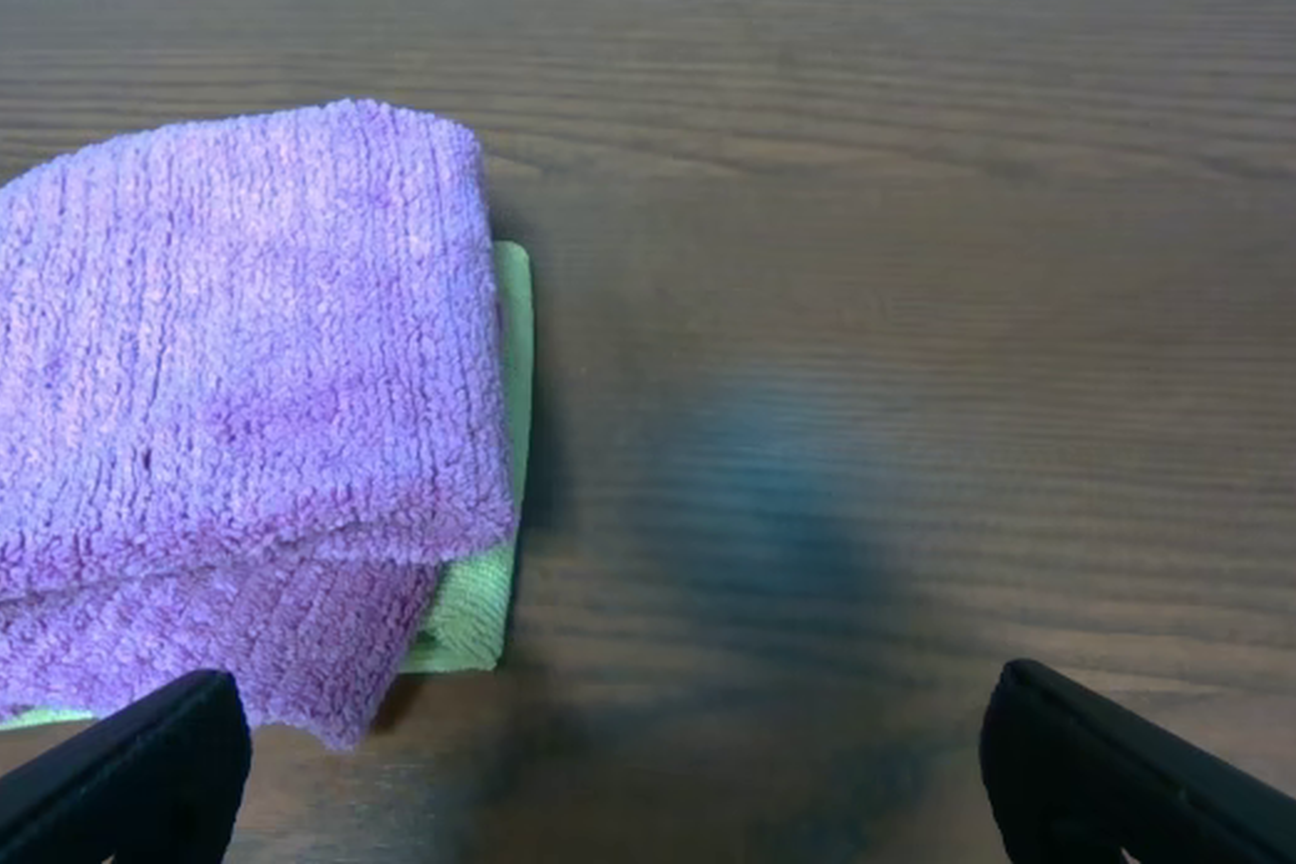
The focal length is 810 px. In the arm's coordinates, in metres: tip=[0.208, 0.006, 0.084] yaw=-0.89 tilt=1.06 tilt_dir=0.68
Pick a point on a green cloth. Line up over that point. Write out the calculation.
Green cloth: pixel (458, 644)
Going straight down, the gripper lands at: (595, 824)
Offset right in the image ≈ -0.032 m
Offset up in the image ≈ 0.036 m
Image right, in the arm's axes = (cos(yaw), sin(yaw)) = (cos(-0.89), sin(-0.89)) = (0.629, -0.777)
Image up, in the arm's axes = (-sin(yaw), cos(yaw)) = (0.777, 0.629)
Move = offset right × image right + offset up × image up = -0.032 × (0.629, -0.777) + 0.036 × (0.777, 0.629) = (0.008, 0.048) m
Target = tip + move = (0.208, 0.006) + (0.008, 0.048) = (0.216, 0.054) m
Distance to move = √(0.008² + 0.048²) = 0.049 m
Lined up before moving (within 0.02 m)? 0.049 ≥ 0.02, so no
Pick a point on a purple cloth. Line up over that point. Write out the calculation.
Purple cloth: pixel (155, 475)
Going straight down, the gripper lands at: (595, 824)
Offset right in the image ≈ -0.085 m
Offset up in the image ≈ 0.051 m
Image right, in the arm's axes = (cos(yaw), sin(yaw)) = (cos(-0.89), sin(-0.89)) = (0.629, -0.777)
Image up, in the arm's axes = (-sin(yaw), cos(yaw)) = (0.777, 0.629)
Move = offset right × image right + offset up × image up = -0.085 × (0.629, -0.777) + 0.051 × (0.777, 0.629) = (-0.014, 0.098) m
Target = tip + move = (0.208, 0.006) + (-0.014, 0.098) = (0.194, 0.104) m
Distance to move = √((-0.014)² + 0.098²) = 0.099 m
Lined up before moving (within 0.02 m)? 0.099 ≥ 0.02, so no
